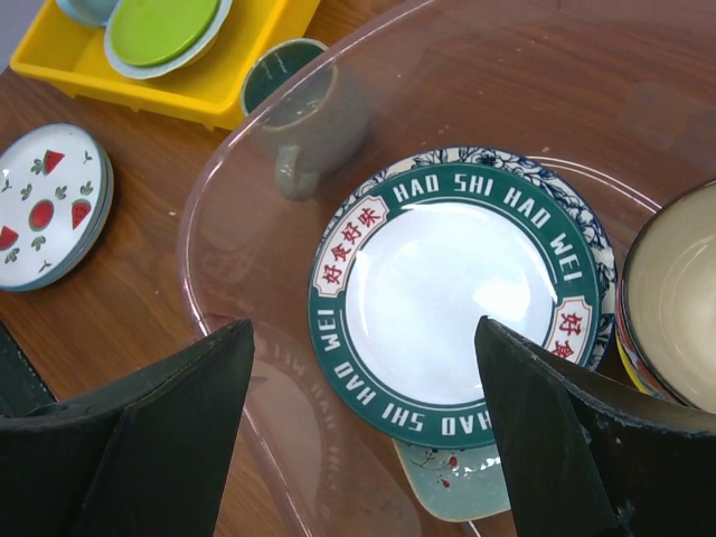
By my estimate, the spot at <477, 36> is 0.43 m from the camera.
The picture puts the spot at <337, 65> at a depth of 0.27 m.
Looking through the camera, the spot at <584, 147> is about 0.37 m away.
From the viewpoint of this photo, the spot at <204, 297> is 0.25 m away.
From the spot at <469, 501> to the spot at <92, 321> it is 0.42 m.
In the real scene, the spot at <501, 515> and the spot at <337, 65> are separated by 0.32 m, point to point.
